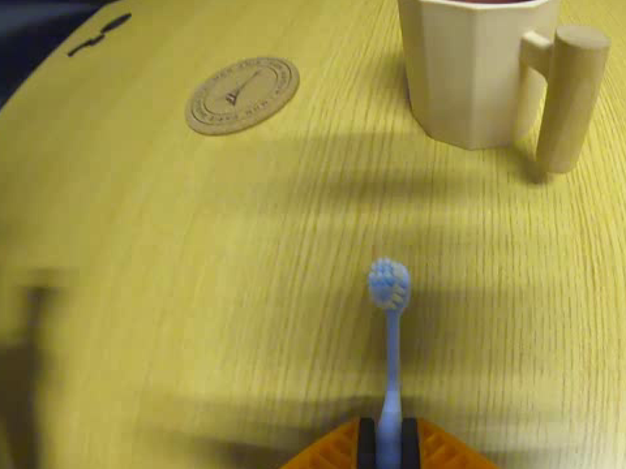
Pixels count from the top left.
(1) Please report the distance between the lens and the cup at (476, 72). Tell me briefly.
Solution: About 0.167 meters from the camera.
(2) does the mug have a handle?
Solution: Yes, it has a handle.
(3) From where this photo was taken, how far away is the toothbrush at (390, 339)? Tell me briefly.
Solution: Its depth is about 0.157 meters.
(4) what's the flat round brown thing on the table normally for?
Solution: resting drinks on
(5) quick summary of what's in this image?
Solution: A gripper holds a light blue toothbrush over a wooden table with a cream faceted mug and a round brown coaster on it.
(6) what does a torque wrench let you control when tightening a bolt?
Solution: how much torque is applied
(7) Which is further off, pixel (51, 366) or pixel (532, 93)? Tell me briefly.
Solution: Pixel (51, 366) is farther.
